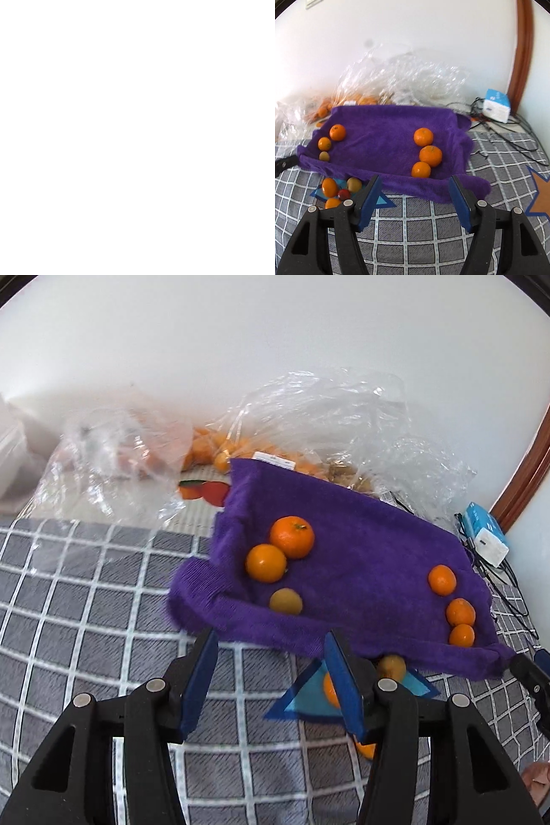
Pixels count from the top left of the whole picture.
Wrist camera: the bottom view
How far would I have to move to get from the brownish-yellow fruit at (285, 601) to pixel (391, 735) in a straight line?
a: 22.7 centimetres
b: 14.8 centimetres
b
Is the brownish-yellow fruit at (285, 601) nearer the camera than the purple towel at (360, 546), or is it the reverse?
a: the brownish-yellow fruit
b: the purple towel
a
From the purple towel at (360, 546), how far is pixel (58, 572)?
a: 32.2 centimetres
b: 17.1 centimetres
a
which is nearer, pixel (58, 572) or pixel (387, 680)
a: pixel (58, 572)
b: pixel (387, 680)
b
